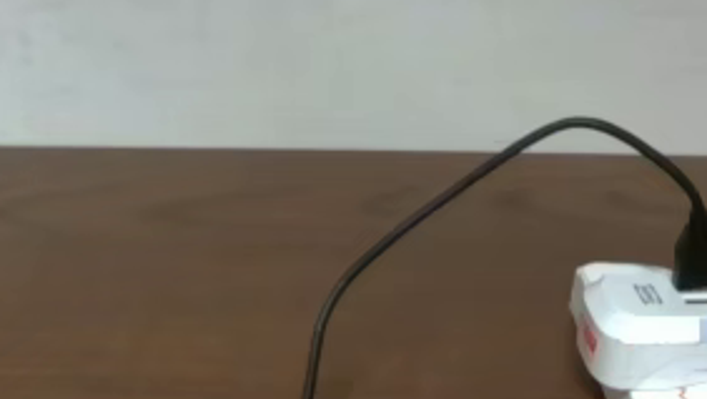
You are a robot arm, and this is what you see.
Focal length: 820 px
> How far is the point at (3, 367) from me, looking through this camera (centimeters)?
38.7
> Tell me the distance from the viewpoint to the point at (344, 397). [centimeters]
36.6
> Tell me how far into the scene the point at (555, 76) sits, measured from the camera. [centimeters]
60.4
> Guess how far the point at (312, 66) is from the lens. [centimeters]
60.1
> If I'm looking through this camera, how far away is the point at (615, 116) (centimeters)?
61.7
